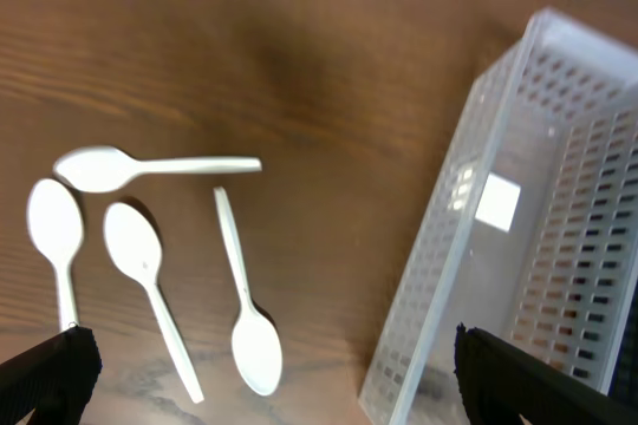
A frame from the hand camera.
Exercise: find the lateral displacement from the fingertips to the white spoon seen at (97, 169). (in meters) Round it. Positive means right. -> -0.14
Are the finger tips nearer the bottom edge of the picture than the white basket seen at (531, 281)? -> yes
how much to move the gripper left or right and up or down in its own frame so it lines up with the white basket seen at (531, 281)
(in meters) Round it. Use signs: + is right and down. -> +0.23, +0.13
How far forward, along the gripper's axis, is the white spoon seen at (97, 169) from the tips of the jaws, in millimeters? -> 229
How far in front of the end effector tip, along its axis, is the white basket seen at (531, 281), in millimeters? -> 210
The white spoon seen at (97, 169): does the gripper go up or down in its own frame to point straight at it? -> down
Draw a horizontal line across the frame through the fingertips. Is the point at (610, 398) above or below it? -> below
